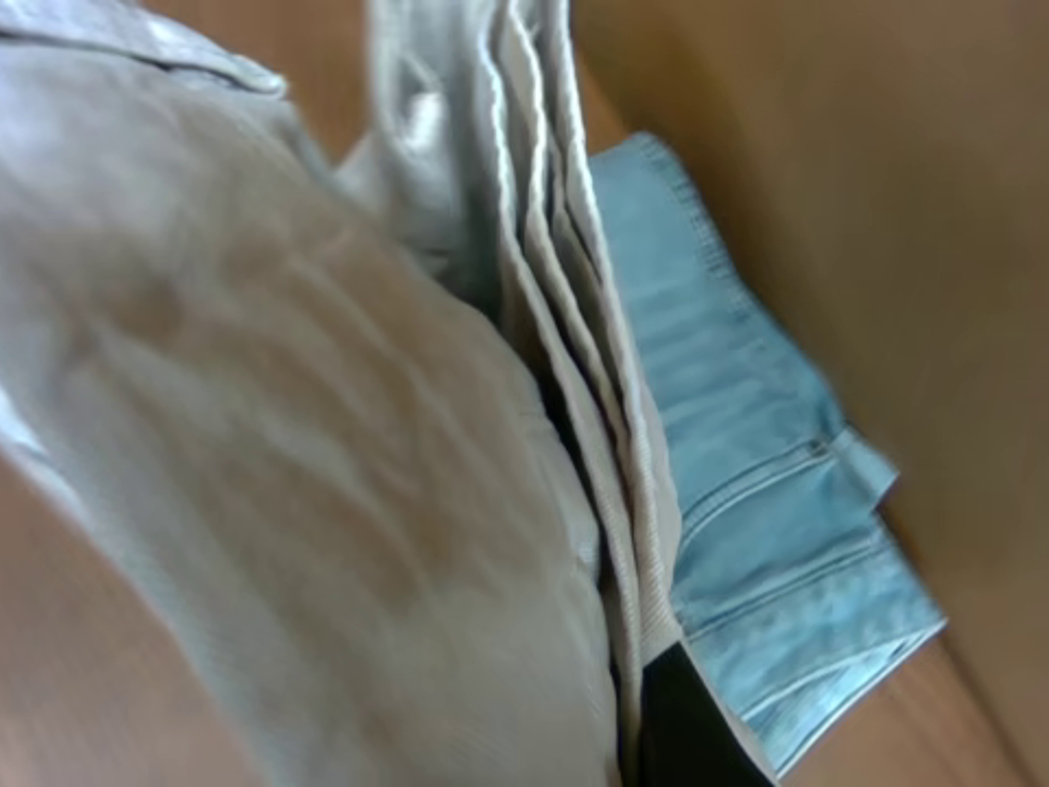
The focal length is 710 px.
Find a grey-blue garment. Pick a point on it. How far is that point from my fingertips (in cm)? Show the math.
Where the fingertips would meet: pixel (585, 647), depth: about 9.5 cm
Grey-blue garment: pixel (803, 604), depth: about 30.5 cm
Ahead = object depth - fingertip depth = 30.5 - 9.5 = 21.0 cm
Right of the fingertips: about 9.2 cm
Down from the fingertips: about 5.6 cm
Total distance = sqrt(ahead^2 + right^2 + down^2) = sqrt(21.0^2 + 9.2^2 + 5.6^2) = 23.6 cm
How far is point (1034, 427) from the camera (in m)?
0.254
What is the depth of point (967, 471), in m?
0.296
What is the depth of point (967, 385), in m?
0.273
